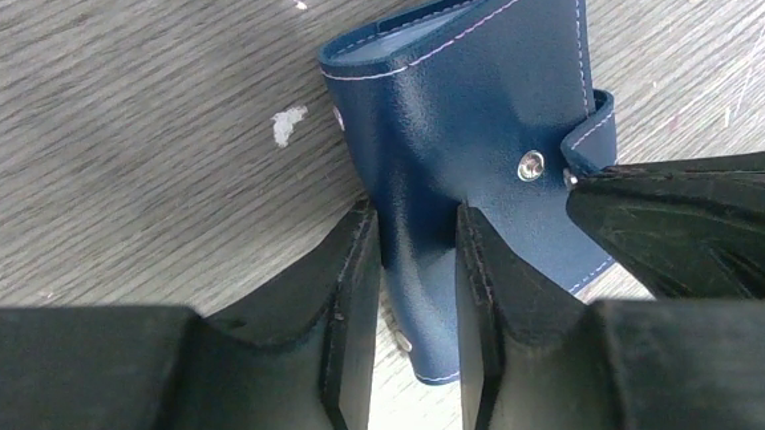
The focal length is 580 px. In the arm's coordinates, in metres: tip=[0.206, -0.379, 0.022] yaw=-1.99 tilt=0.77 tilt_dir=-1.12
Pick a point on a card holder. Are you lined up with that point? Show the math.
Card holder: at (476, 114)
Where the gripper would land if lowered straight down: (411, 216)
Error right in the image ≈ 0.011 m
Error up in the image ≈ 0.028 m
Image right, in the arm's axes = (cos(yaw), sin(yaw)) = (cos(-1.99), sin(-1.99)) = (-0.407, -0.913)
Image up, in the arm's axes = (-sin(yaw), cos(yaw)) = (0.913, -0.407)
Move = error right × image right + error up × image up = 0.011 × (-0.407, -0.913) + 0.028 × (0.913, -0.407) = (0.021, -0.021) m
Target = tip + move = (0.206, -0.379) + (0.021, -0.021) = (0.227, -0.400) m
Distance to move = √(0.021² + (-0.021)²) = 0.030 m
Lined up (within 0.02 m)? 0.030 ≥ 0.02, so no
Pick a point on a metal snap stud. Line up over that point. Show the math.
Metal snap stud: at (530, 167)
Where the gripper would land if lowered straight down: (411, 216)
Error right in the image ≈ 0.030 m
Error up in the image ≈ 0.010 m
Image right, in the arm's axes = (cos(yaw), sin(yaw)) = (cos(-1.99), sin(-1.99)) = (-0.407, -0.913)
Image up, in the arm's axes = (-sin(yaw), cos(yaw)) = (0.913, -0.407)
Move = error right × image right + error up × image up = 0.030 × (-0.407, -0.913) + 0.010 × (0.913, -0.407) = (-0.003, -0.031) m
Target = tip + move = (0.206, -0.379) + (-0.003, -0.031) = (0.203, -0.410) m
Distance to move = √((-0.003)² + (-0.031)²) = 0.031 m
Lined up before moving (within 0.02 m)? 0.031 ≥ 0.02, so no
